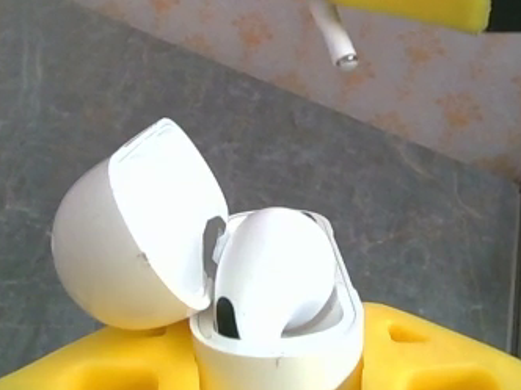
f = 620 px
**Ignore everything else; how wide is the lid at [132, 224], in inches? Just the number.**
0.8

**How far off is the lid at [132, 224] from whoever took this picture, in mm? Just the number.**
66

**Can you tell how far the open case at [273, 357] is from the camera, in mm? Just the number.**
65

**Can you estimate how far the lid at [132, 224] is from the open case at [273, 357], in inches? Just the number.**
0.8

